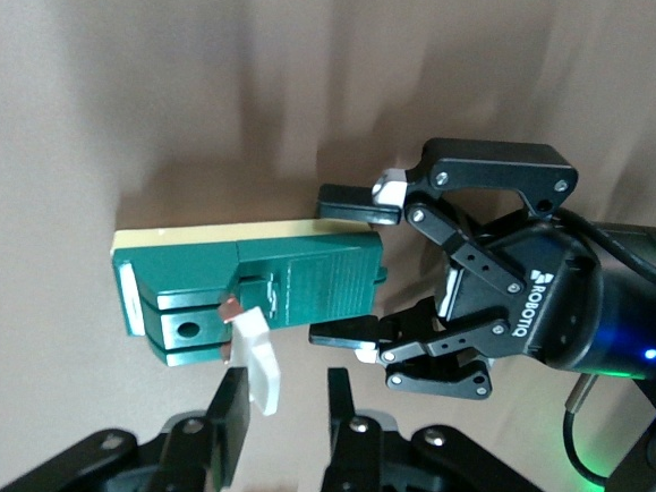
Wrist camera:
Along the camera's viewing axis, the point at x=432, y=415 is 35 cm out.
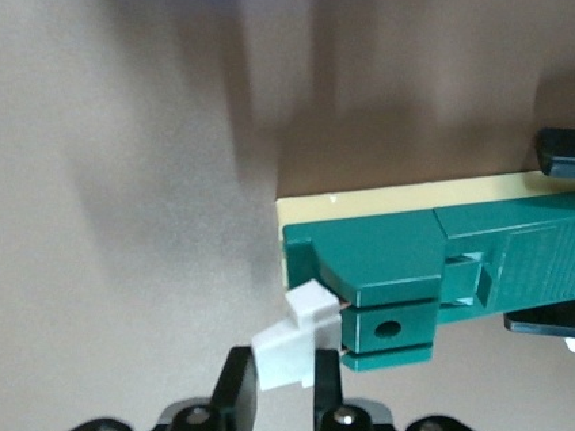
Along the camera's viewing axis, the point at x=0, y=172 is 17 cm out.
